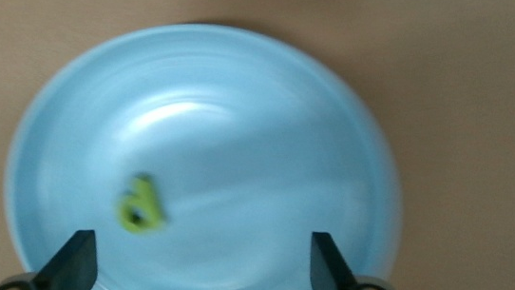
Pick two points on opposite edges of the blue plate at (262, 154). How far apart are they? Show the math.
True size ≈ 21.2 cm
Opposite edges: (6, 181), (396, 181)
Apparent size = 396 - 6 = 390 px
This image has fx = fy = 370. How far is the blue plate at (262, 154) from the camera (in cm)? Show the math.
Depth = focal length × true size / apparent size = 370 × 21.2 / 390 = 20.1 cm
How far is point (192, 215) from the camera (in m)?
0.214
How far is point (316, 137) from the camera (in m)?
0.196
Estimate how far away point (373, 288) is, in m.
0.105
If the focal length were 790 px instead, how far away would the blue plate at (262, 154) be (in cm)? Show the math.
Depth = focal length × true size / apparent size = 790 × 21.2 / 390 = 42.9 cm
